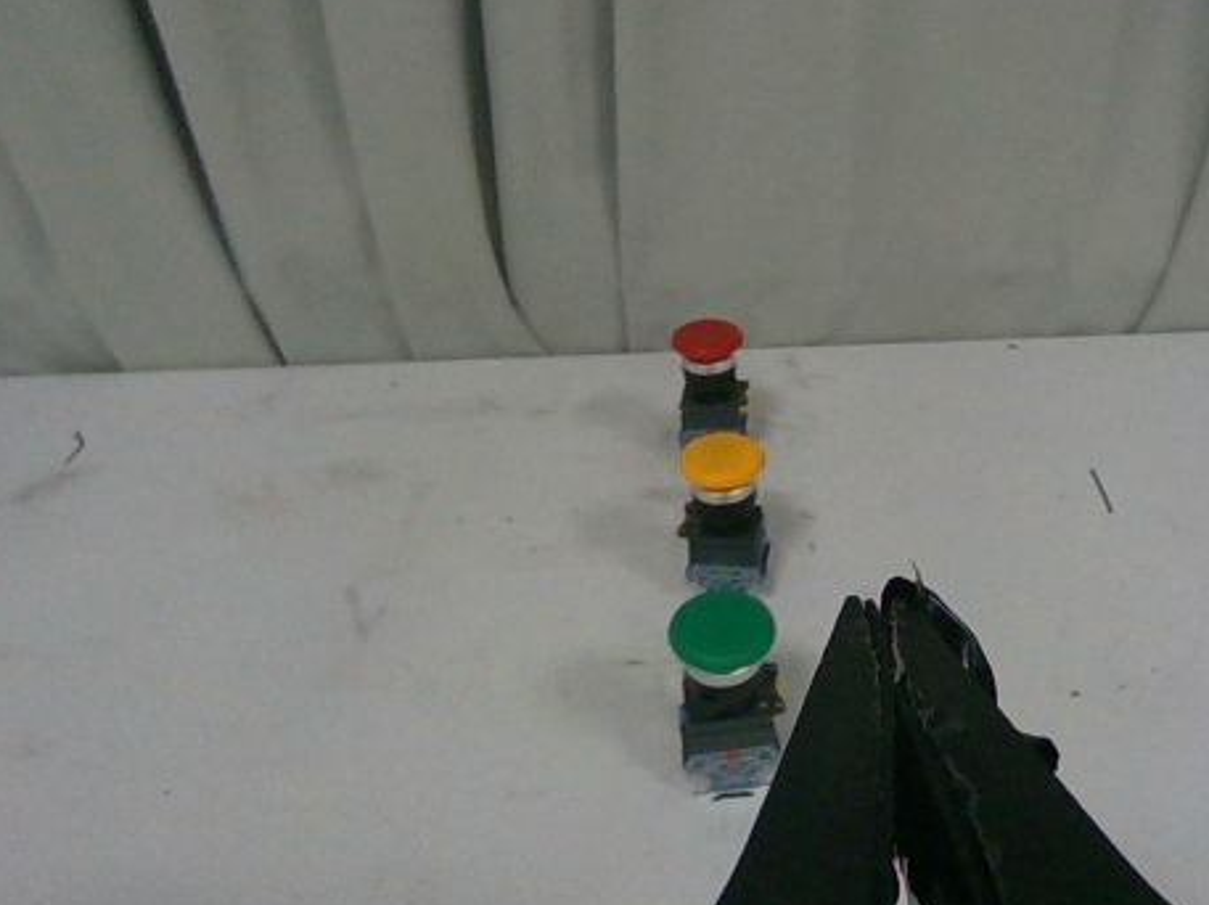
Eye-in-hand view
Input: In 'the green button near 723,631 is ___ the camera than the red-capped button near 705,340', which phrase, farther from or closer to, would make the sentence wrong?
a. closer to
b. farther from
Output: b.
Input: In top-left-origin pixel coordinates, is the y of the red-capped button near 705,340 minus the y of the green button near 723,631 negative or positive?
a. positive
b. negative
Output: b.
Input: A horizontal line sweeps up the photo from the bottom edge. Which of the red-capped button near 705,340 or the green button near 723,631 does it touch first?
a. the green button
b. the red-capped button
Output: a.
